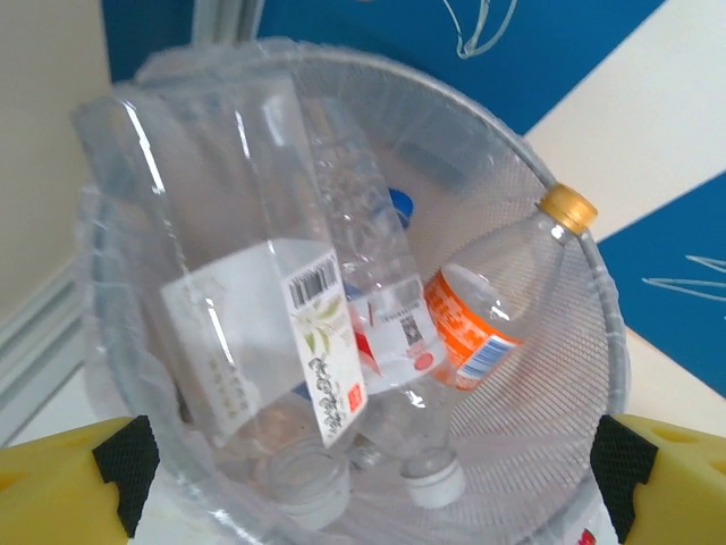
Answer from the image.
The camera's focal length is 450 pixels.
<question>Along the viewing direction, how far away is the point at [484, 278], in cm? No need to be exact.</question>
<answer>roughly 27 centimeters</answer>
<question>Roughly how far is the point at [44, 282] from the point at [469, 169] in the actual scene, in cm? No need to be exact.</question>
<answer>roughly 39 centimeters</answer>
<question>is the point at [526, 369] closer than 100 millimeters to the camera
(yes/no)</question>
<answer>no</answer>
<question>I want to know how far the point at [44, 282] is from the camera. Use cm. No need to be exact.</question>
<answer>roughly 41 centimeters</answer>
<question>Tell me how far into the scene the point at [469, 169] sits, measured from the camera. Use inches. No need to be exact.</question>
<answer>roughly 12 inches</answer>
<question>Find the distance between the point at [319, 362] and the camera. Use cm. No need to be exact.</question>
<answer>roughly 18 centimeters</answer>
